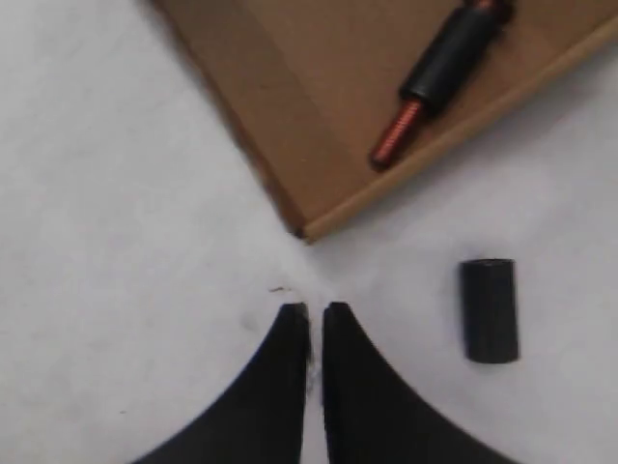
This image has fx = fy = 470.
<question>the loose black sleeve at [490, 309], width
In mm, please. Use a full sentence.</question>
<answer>Side to side, the width of the loose black sleeve at [490, 309] is about 20 millimeters.</answer>
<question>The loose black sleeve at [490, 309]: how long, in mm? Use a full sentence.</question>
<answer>The estimate for the length of the loose black sleeve at [490, 309] is 36 millimeters.</answer>
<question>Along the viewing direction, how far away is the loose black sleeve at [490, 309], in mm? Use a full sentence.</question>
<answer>The loose black sleeve at [490, 309] is at a depth of 164 millimeters.</answer>
